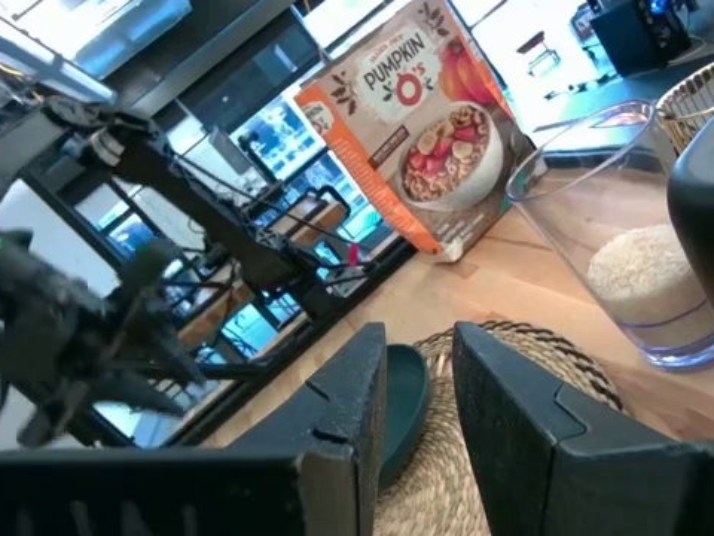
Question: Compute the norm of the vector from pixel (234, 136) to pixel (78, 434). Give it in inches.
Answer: 120.6

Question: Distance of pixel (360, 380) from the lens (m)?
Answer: 0.076

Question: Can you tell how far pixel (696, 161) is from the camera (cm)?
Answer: 13.1

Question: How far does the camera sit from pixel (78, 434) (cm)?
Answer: 68.9

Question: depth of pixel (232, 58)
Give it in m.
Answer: 3.482

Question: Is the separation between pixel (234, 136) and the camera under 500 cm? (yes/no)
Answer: yes

